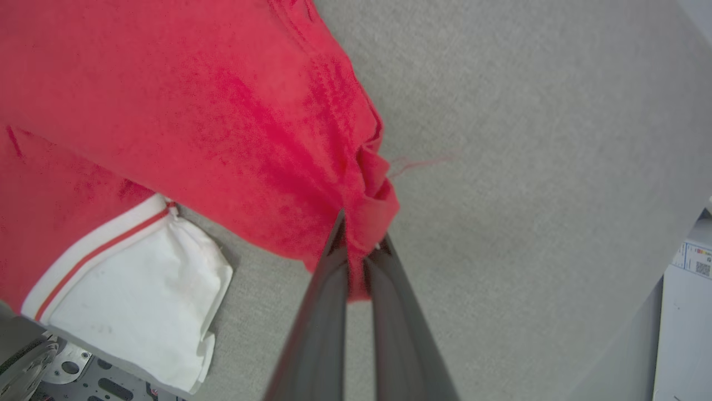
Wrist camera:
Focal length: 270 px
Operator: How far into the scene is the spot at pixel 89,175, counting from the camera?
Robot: 157 mm
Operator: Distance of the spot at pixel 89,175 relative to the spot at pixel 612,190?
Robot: 362 mm
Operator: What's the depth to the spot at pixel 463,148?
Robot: 179 mm
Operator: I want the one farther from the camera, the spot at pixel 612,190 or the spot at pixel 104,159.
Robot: The spot at pixel 612,190
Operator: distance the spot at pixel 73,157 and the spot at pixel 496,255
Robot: 281 mm
